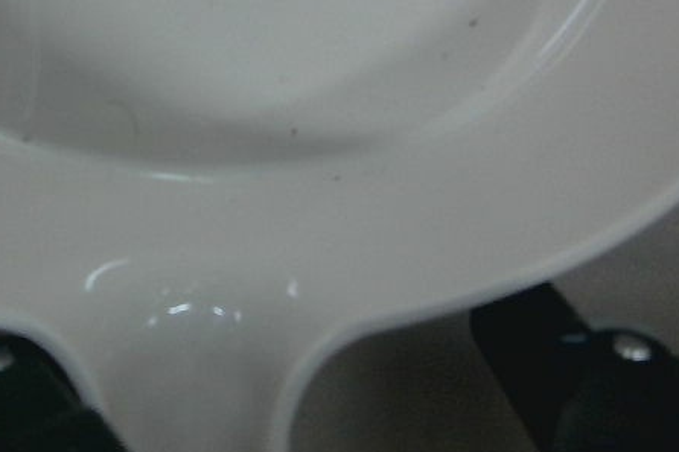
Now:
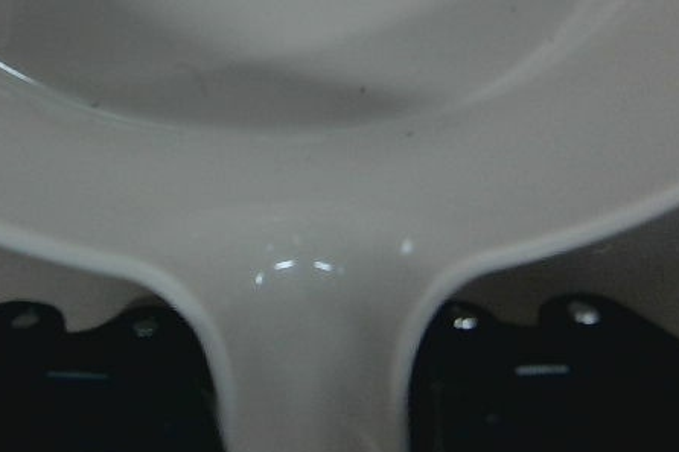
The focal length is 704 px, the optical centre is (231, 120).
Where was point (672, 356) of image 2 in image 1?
on the gripper
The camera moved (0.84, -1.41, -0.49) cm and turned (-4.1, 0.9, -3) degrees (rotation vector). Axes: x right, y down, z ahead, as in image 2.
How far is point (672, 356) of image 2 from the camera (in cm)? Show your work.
Same point in image 1: it moves with the camera, so can't triangulate
Estimated depth ~ 9.6 cm
